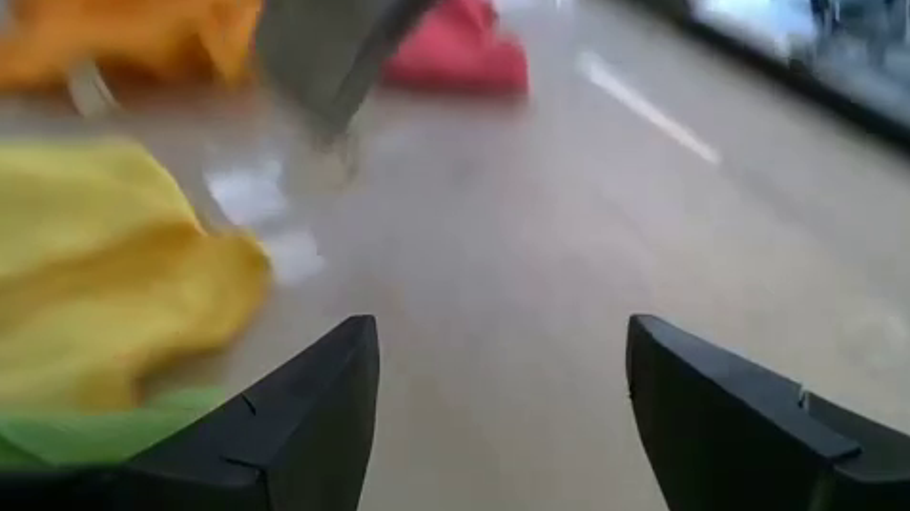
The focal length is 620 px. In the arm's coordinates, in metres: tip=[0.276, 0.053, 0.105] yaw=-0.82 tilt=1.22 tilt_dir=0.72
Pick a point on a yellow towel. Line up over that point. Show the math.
Yellow towel: pixel (29, 264)
Going straight down, the gripper lands: below the picture
Gap right in the picture: about -0.158 m
Gap up in the picture: about 0.093 m
Picture right, in the arm's axes = (cos(yaw), sin(yaw)) = (cos(-0.82), sin(-0.82)) = (0.682, -0.731)
Picture up, in the arm's axes = (-sin(yaw), cos(yaw)) = (0.731, 0.682)
Move = gap right * picture right + gap up * picture up = -0.158 * (0.682, -0.731) + 0.093 * (0.731, 0.682) = (-0.040, 0.179) m
Target = tip + move = (0.276, 0.053) + (-0.040, 0.179) = (0.236, 0.232) m
Distance to move = sqrt((-0.040)^2 + 0.179^2) = 0.183 m
Lined up before the move (within 0.02 m)? 0.183 >= 0.02, so no
